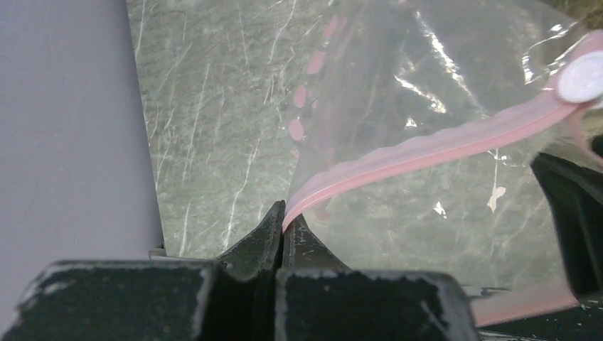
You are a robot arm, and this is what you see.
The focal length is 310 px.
The photo places the surface at (291, 128) at a depth of 16.8 in.
The photo places the surface at (540, 303) at a depth of 14.9 in.
The photo places the surface at (43, 257) at a depth of 14.8 in.
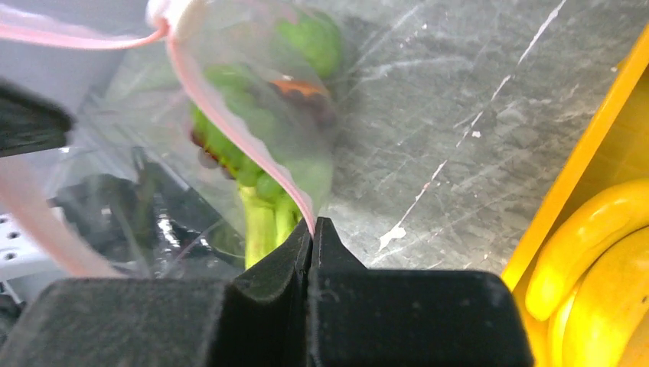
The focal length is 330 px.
The photo places the surface at (415, 82) at a depth of 13.8 in.
The photo places the surface at (5, 113) at a depth of 4.7 in.
The photo places the surface at (619, 95) at a depth of 9.2 in.
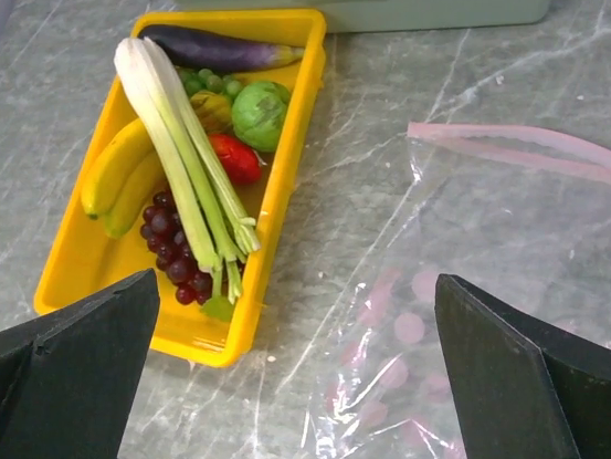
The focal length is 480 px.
The photo places the surface at (11, 221) at a depth of 25.3 in.
The photo places the surface at (48, 221) at a depth of 24.4 in.
The photo places the surface at (249, 435) at a depth of 18.1 in.
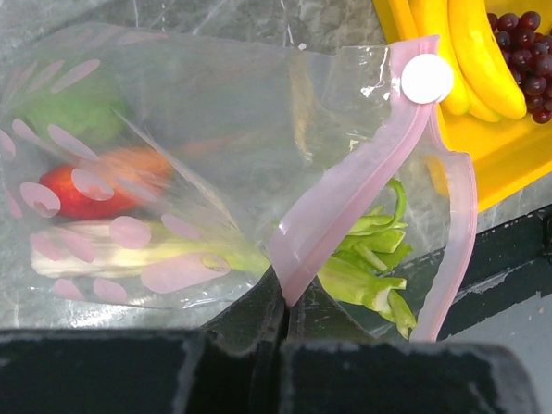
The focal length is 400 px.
The photo places the surface at (540, 56) at a depth of 14.6 in.
The photo places the surface at (510, 203) at a depth of 18.6 in.
The photo places the surface at (447, 103) at a depth of 14.9 in.
